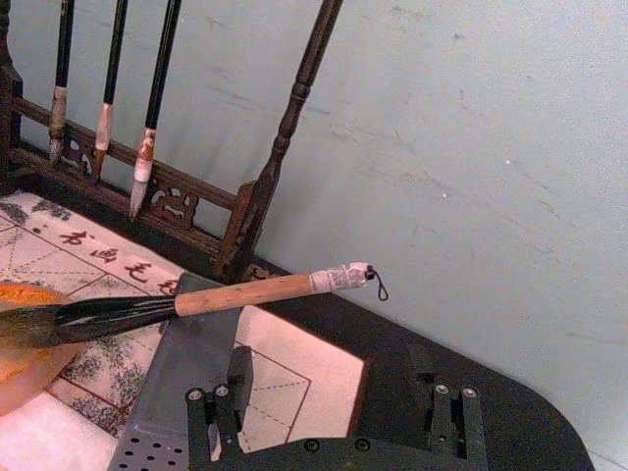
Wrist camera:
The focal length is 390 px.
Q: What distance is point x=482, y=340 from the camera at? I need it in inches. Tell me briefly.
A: In this image, the depth of point x=482, y=340 is roughly 16.7 in.
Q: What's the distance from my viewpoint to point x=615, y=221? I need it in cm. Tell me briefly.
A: Measured from the camera, point x=615, y=221 is 34.6 cm away.
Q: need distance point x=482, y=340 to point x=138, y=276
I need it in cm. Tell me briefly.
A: Straight-line distance, point x=482, y=340 to point x=138, y=276: 36.2 cm.
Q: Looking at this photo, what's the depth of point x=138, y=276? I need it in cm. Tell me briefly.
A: From where the picture was taken, point x=138, y=276 is about 35.0 cm away.
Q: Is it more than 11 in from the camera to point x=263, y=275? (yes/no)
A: Yes.
